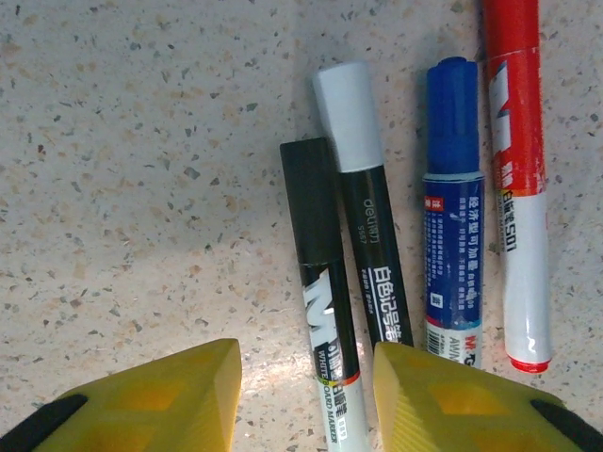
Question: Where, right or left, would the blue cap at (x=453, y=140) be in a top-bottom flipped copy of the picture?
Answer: right

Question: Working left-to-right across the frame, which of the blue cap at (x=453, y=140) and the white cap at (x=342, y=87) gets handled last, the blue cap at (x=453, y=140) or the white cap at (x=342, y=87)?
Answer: the blue cap

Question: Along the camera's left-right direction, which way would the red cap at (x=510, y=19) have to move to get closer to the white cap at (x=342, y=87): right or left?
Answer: left

